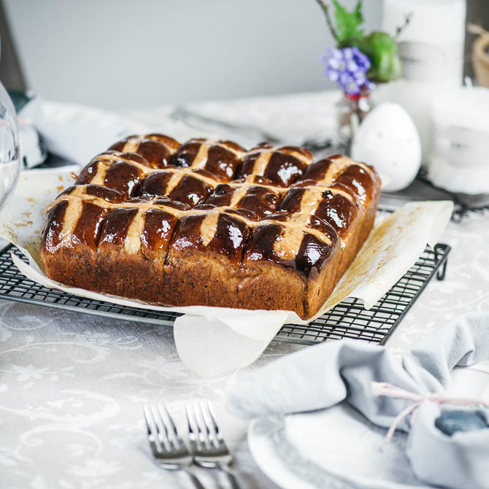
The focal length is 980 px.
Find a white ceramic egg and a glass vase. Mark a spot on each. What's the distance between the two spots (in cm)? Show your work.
White ceramic egg: at (389, 145), depth ≈ 93.0 cm
Glass vase: at (351, 117), depth ≈ 101.5 cm
Difference across the image ≈ 4.6 cm
Depth difference = 101.5 - 93.0 = 8.5 cm
Distance = √(difference across the image² + depth difference²) = √(4.6² + 8.5²) = 9.7 cm
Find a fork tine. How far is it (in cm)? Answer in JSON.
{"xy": [152, 430], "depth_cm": 63.7}
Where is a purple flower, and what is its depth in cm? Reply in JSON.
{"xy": [348, 69], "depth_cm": 96.7}
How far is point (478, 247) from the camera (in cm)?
87.3
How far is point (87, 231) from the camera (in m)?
0.76
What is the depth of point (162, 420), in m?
0.64
